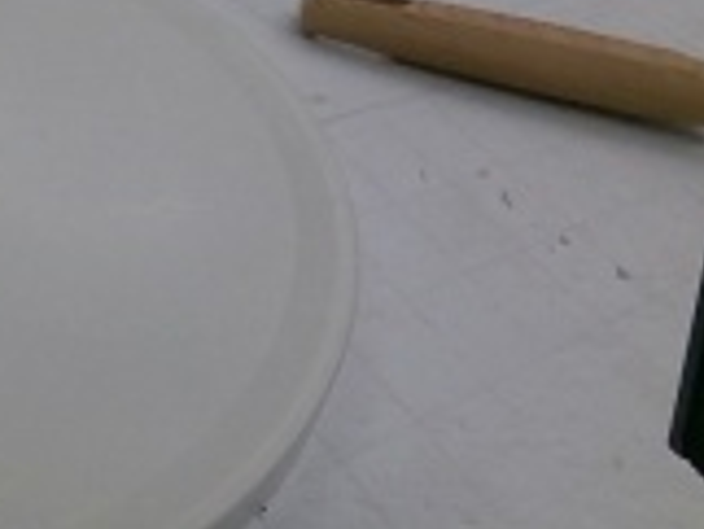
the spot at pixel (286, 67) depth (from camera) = 266 mm
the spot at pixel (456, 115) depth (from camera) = 275 mm
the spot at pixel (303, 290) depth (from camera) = 184 mm
